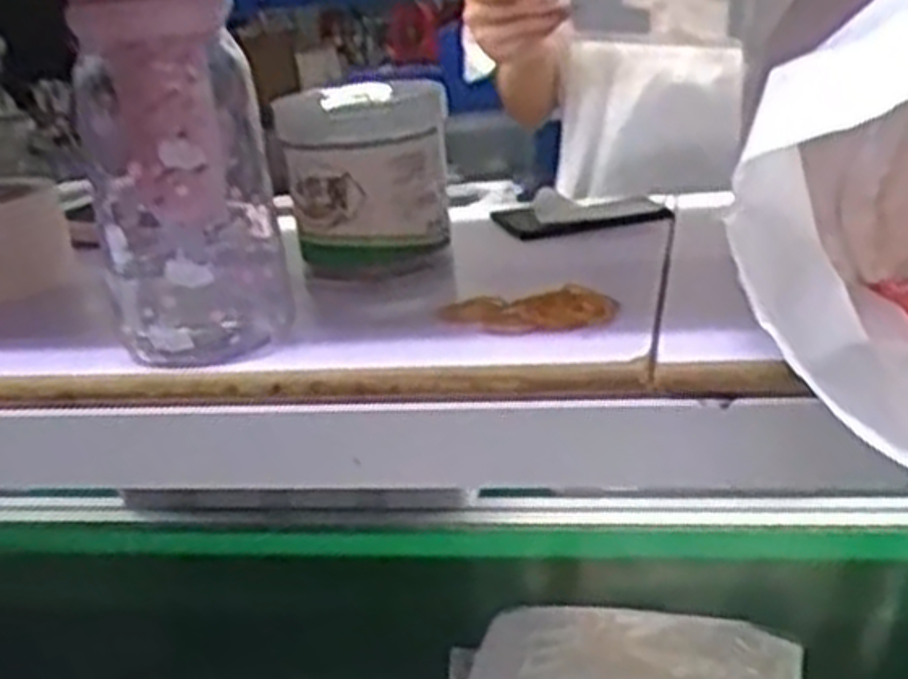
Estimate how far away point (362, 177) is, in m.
0.613
